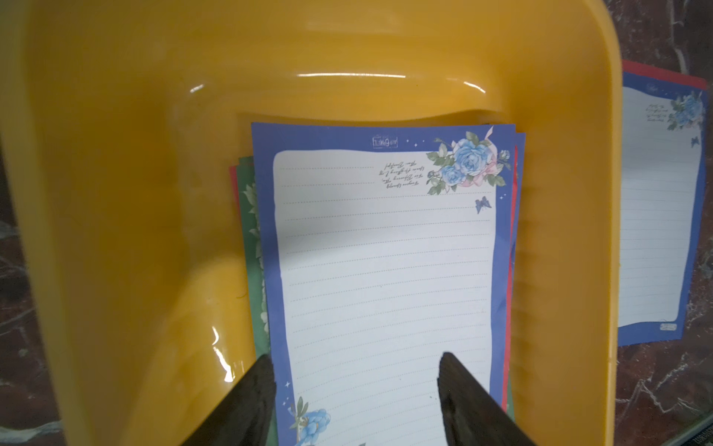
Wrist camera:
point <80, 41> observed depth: 82mm.
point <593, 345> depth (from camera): 150mm.
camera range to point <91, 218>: 88mm.
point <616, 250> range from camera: 138mm.
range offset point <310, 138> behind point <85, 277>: 64mm.
